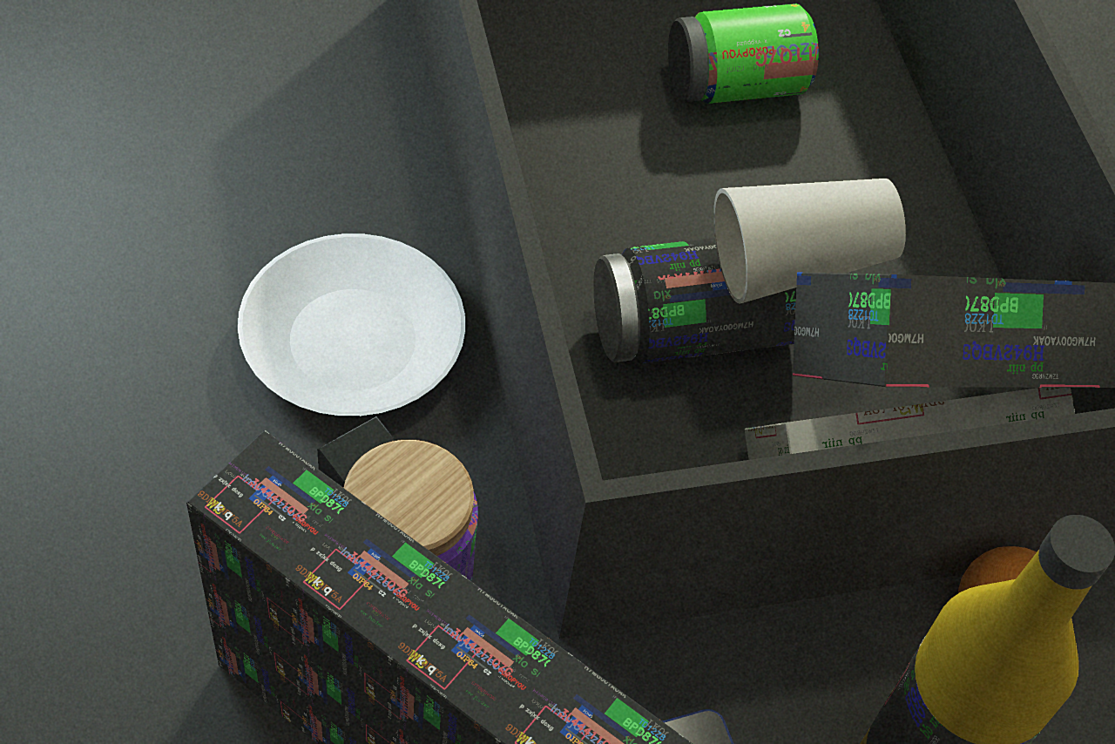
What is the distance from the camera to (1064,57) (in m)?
1.381

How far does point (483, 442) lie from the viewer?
1.119m

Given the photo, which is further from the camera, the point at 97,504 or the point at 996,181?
the point at 996,181

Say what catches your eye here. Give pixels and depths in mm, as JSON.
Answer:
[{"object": "plate", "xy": [351, 324], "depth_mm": 1160}]

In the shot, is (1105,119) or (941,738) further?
(1105,119)

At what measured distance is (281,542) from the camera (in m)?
0.840

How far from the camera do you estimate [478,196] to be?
1.137 metres

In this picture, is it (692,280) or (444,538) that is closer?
(444,538)

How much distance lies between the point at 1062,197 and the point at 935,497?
27.0 cm

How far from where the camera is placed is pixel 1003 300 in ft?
3.241

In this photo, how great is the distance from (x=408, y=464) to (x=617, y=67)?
51.2 centimetres

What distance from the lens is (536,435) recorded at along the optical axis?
3.379 ft

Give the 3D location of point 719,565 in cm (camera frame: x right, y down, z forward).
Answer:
(9.8, 11.7, 100.3)

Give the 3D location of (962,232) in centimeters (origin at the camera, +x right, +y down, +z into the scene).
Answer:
(30.8, -10.6, 125.8)

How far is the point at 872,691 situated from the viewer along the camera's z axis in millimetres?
1038

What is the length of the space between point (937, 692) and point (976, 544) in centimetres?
22.0

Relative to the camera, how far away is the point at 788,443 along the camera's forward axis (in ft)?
3.365

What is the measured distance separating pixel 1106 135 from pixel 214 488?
0.822 meters
